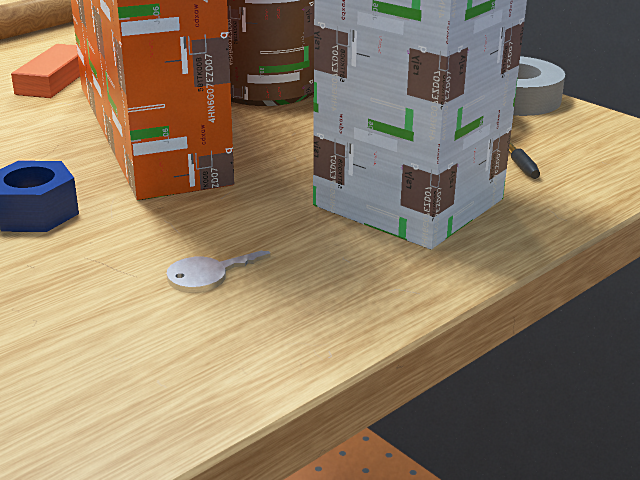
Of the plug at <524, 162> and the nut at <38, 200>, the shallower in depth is the nut.
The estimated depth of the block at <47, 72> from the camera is 603 mm.
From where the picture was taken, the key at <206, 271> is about 412 mm away.
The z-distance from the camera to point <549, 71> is 604 mm.
